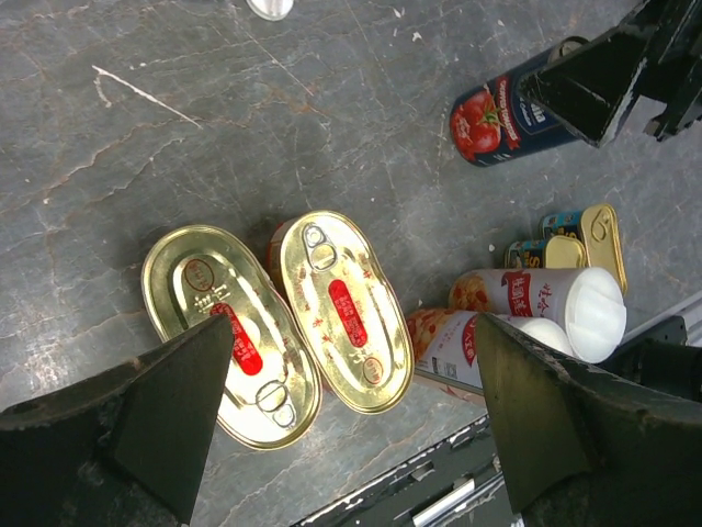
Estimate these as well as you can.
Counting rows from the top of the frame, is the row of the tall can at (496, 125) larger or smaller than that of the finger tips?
smaller
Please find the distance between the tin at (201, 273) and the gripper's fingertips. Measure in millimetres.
132 mm
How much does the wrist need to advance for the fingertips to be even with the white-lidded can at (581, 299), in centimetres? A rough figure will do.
8 cm
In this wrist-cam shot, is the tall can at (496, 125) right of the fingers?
yes
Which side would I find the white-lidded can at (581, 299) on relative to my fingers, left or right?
right
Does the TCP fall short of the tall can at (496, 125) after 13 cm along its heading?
yes
